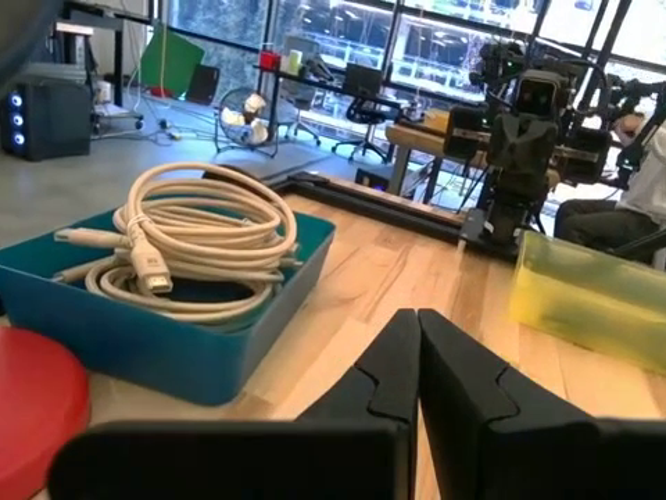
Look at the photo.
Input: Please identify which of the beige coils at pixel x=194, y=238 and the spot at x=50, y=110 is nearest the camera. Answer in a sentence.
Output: The closer one is the beige coils at pixel x=194, y=238.
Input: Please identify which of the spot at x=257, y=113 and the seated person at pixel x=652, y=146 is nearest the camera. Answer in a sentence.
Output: The closer one is the seated person at pixel x=652, y=146.
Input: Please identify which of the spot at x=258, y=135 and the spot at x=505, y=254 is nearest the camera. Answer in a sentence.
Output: The closer one is the spot at x=505, y=254.
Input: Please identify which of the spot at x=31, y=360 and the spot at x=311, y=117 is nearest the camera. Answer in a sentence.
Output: The closer one is the spot at x=31, y=360.
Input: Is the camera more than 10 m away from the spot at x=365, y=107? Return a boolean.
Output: False
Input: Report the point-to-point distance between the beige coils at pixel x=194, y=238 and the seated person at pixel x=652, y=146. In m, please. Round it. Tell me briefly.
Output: Roughly 2.1 m in a straight line.
